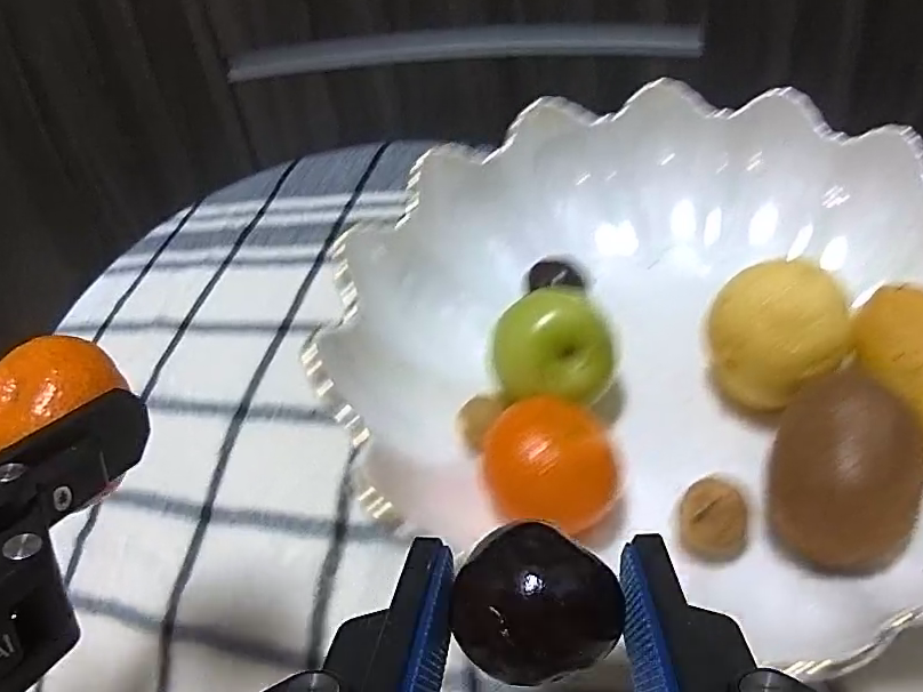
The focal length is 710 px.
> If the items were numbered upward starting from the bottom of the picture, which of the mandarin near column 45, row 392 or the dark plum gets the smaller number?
the dark plum
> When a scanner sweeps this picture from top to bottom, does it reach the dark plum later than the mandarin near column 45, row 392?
yes
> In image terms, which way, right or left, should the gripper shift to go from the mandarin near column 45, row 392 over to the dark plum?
right
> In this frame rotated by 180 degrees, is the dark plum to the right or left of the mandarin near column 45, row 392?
left
